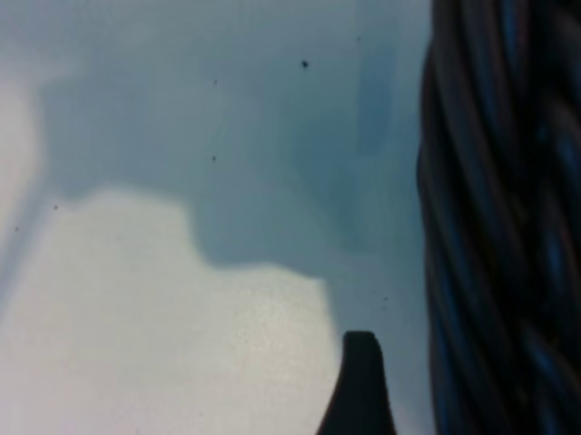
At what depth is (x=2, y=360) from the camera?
0.146 metres
